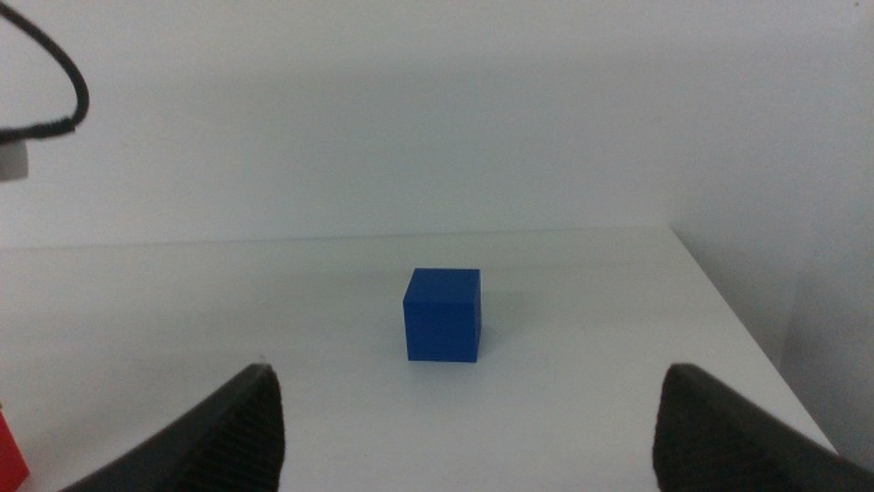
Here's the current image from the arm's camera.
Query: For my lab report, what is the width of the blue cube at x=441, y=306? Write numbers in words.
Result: Five centimetres
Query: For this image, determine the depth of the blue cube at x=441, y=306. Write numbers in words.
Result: Forty-two centimetres
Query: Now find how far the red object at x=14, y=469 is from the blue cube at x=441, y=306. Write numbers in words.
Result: Twenty-seven centimetres
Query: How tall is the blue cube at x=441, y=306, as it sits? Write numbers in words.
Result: Five centimetres
